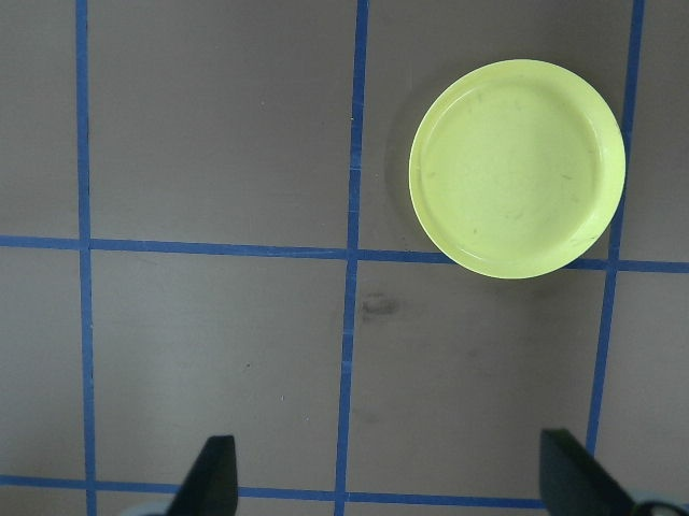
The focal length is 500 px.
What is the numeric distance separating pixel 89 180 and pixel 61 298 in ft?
0.38

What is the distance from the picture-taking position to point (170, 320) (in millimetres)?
465

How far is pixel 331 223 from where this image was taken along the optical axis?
17.77 inches

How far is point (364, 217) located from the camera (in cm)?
45.1

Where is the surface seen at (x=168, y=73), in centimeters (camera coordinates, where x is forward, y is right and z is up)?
(43.4, -15.7, 16.1)

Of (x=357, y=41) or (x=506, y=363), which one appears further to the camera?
(x=506, y=363)

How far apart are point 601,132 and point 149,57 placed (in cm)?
39.7

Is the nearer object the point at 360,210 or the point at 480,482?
the point at 360,210

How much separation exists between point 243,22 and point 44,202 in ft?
0.79

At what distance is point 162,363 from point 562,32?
46.8 cm

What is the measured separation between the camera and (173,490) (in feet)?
1.60

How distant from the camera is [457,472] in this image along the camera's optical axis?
485 millimetres

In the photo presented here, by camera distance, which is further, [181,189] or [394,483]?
[394,483]

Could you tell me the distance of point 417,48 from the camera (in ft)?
1.41

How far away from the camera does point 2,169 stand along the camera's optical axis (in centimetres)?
44.7

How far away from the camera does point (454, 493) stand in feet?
1.60

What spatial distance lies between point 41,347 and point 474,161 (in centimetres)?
43.7

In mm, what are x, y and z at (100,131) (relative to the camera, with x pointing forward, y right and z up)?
(442, -220, 112)

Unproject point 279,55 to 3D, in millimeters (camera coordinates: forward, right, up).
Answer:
(431, -60, 175)

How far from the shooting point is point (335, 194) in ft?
1.47

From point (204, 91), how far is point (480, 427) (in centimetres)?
40.2
